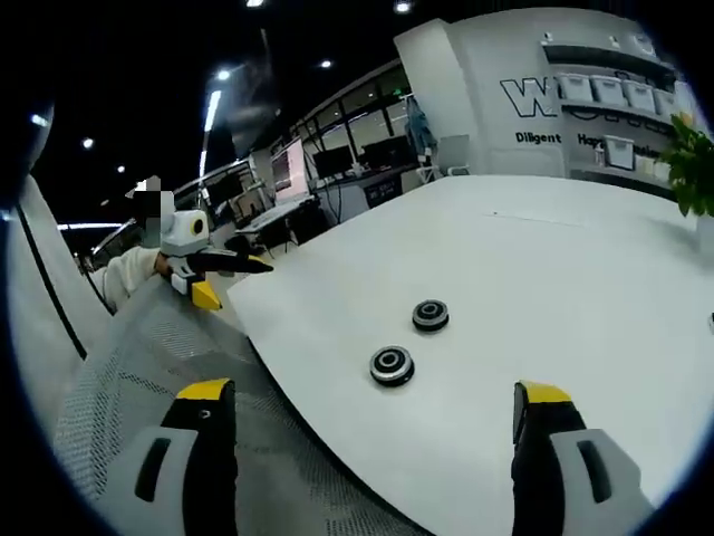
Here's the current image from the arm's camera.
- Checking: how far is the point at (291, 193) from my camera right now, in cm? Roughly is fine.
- 87cm, roughly.
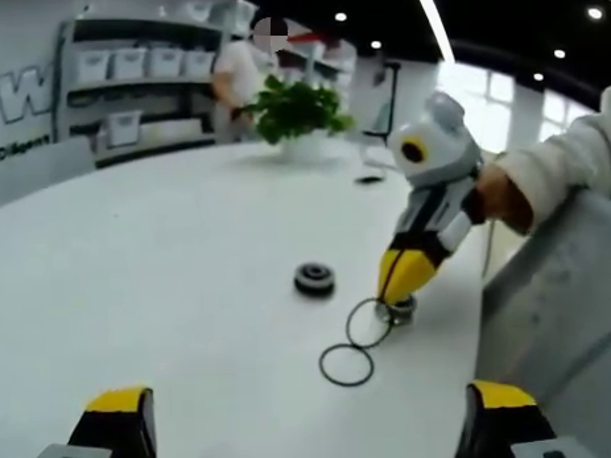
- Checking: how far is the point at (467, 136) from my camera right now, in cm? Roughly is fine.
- 22cm, roughly.
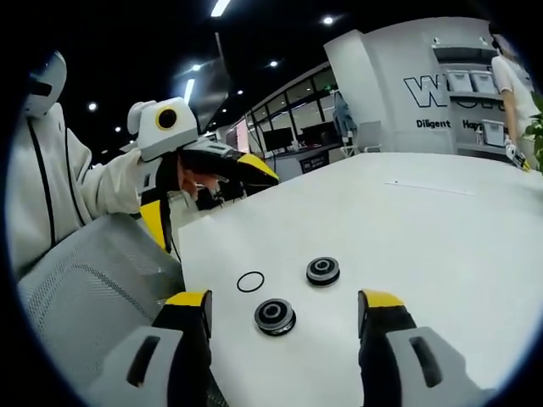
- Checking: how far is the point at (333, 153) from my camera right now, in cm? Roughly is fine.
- 244cm, roughly.
